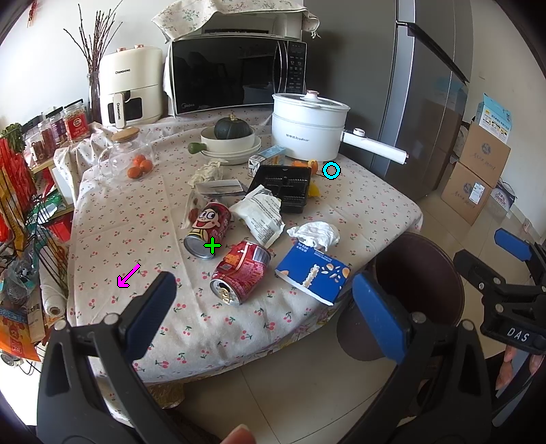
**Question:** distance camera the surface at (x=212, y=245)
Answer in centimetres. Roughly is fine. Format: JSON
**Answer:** {"answer_cm": 29}

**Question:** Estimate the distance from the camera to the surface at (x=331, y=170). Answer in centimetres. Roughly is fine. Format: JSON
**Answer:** {"answer_cm": 55}

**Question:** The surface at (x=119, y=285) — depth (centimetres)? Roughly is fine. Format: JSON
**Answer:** {"answer_cm": 26}

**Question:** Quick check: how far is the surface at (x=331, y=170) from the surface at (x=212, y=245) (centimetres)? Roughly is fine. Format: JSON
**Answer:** {"answer_cm": 41}

